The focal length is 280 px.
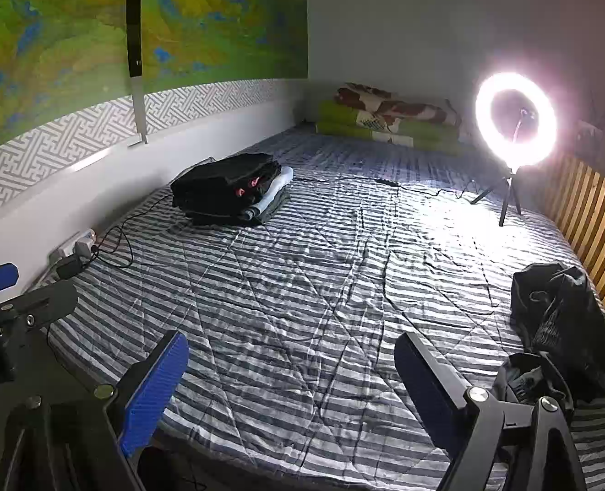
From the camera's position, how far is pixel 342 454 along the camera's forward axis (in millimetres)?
235

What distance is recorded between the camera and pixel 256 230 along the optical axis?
2.186 ft

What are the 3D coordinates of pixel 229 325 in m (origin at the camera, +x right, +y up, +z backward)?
(-0.110, -0.122, -0.409)

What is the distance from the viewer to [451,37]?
1410 mm

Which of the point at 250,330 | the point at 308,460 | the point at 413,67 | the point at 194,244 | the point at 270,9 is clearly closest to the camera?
the point at 308,460

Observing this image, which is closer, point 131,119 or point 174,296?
point 174,296

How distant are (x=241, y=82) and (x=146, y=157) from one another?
679 millimetres

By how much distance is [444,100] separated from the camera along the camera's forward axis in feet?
5.587

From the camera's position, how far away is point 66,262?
526mm

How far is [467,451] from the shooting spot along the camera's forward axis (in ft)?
0.144

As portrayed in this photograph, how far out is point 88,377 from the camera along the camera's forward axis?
0.988 feet

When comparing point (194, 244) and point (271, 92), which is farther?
point (271, 92)

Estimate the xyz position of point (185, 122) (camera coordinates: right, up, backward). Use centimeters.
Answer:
(-45.2, 48.2, -96.1)

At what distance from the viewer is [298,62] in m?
1.752

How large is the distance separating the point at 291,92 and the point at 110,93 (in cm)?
144.3

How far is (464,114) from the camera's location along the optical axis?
163.1 cm

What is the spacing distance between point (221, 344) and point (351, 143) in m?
1.384

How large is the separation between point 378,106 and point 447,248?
50.57 inches

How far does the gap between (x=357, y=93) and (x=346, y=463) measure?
183.9 cm

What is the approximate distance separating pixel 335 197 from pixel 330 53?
1.698m

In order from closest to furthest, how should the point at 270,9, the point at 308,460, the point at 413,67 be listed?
1. the point at 308,460
2. the point at 270,9
3. the point at 413,67

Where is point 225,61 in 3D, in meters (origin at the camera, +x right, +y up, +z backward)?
(-0.338, 0.839, -1.046)

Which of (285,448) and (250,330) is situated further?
(250,330)
